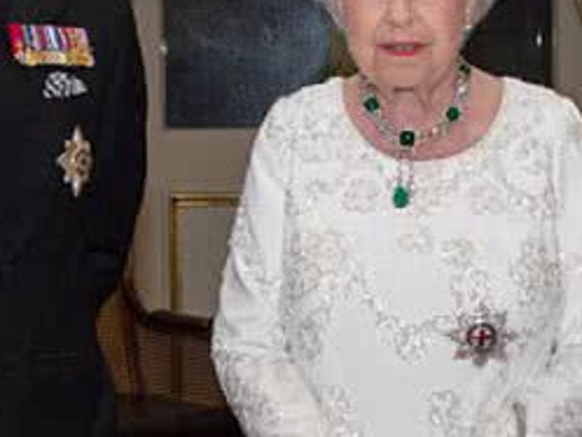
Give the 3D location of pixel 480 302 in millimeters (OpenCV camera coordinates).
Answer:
(256, 114, 3312)

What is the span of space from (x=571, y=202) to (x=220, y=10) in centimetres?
561

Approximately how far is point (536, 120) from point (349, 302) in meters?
0.36

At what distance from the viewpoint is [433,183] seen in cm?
334

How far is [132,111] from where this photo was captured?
3650mm

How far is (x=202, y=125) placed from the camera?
29.3 ft

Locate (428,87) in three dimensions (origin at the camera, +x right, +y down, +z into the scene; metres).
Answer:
(0.19, -0.18, 3.33)

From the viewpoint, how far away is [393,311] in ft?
10.9

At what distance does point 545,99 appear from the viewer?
3.39m

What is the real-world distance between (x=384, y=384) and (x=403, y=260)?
17 cm

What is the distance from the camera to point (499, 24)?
29.3 feet

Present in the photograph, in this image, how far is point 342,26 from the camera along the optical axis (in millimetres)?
3417

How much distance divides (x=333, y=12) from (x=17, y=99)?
0.46 meters

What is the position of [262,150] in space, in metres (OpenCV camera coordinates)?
(-0.04, -0.09, 3.40)

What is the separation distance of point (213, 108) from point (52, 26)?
17.9ft

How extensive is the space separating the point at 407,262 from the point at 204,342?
166 inches

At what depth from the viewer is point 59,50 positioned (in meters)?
3.46

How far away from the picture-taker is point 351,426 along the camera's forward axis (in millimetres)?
3323
